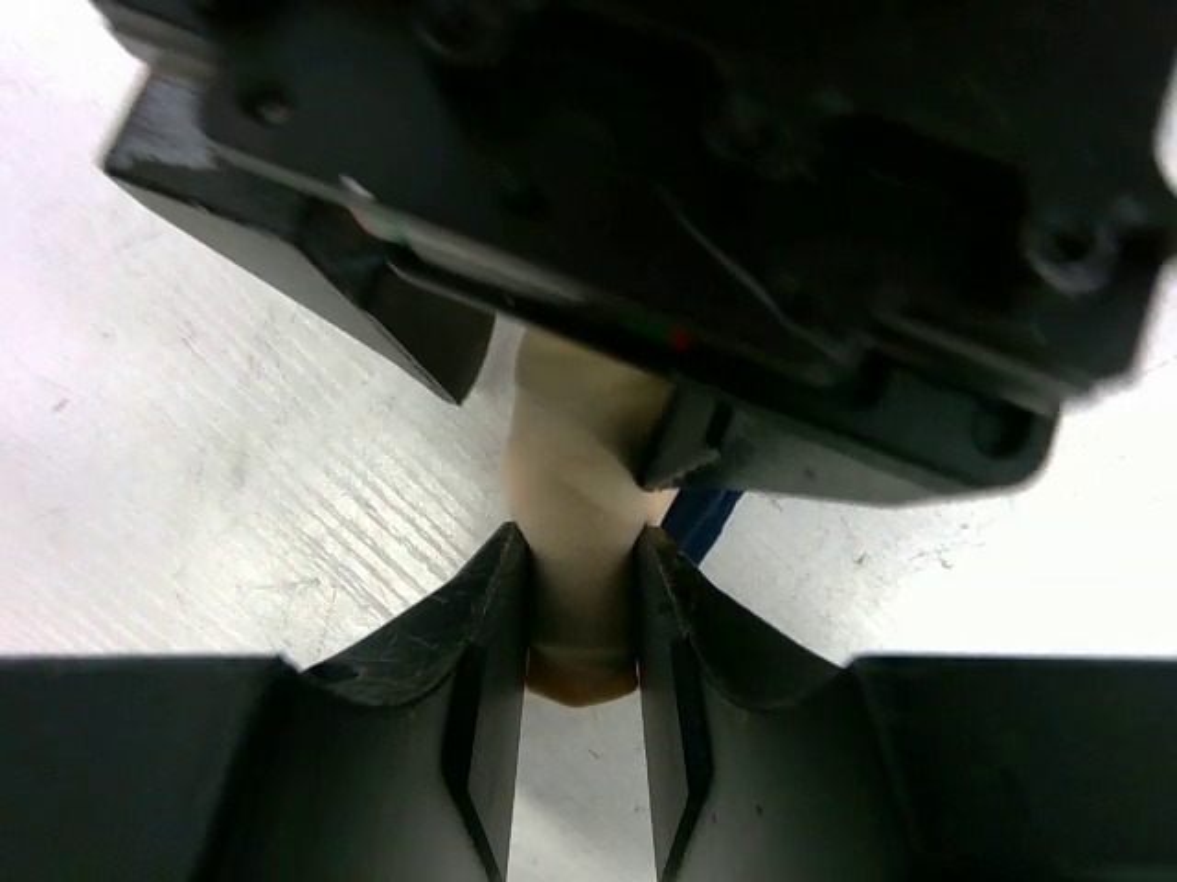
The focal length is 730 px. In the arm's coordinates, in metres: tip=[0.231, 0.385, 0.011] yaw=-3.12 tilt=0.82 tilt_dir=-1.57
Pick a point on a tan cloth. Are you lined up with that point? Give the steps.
Tan cloth: pixel (585, 414)
Spot straight below the gripper: (570, 529)
Gap right in the image: about 0.003 m
Gap up in the image: about 0.024 m
Image right, in the arm's axes = (cos(yaw), sin(yaw)) = (cos(-3.12), sin(-3.12)) = (-1.000, -0.022)
Image up, in the arm's axes = (-sin(yaw), cos(yaw)) = (0.022, -1.000)
Move = gap right * image right + gap up * image up = 0.003 * (-1.000, -0.022) + 0.024 * (0.022, -1.000) = (-0.002, -0.024) m
Target = tip + move = (0.231, 0.385) + (-0.002, -0.024) = (0.229, 0.361) m
Length of the move = sqrt((-0.002)^2 + (-0.024)^2) = 0.024 m
Lined up (within 0.02 m)? 0.024 >= 0.02, so no
